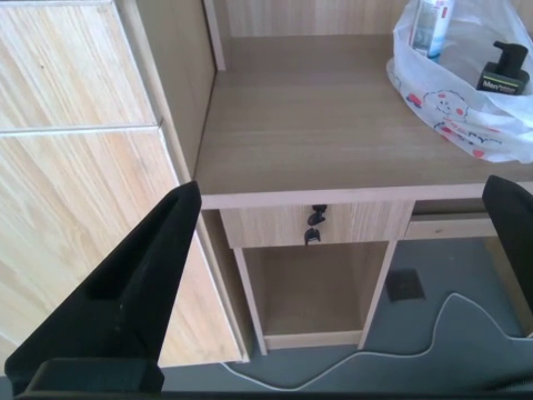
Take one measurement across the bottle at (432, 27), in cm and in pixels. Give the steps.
Physical span ≈ 5.1 cm
Endpoints: (413, 23), (446, 31)
Span in the image = sqrt((446 - 413)^2 + (31 - 23)^2) = 34 px
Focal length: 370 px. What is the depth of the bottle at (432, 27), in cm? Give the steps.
Distance from the camera = focal length * physical span / span in the image = 370 * 5.1 / 34 = 55.5 cm
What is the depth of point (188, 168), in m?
0.474
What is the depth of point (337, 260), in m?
1.056
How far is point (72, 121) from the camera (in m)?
0.385
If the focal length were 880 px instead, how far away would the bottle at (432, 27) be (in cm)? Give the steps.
Distance from the camera = focal length * physical span / span in the image = 880 * 5.1 / 34 = 132.0 cm
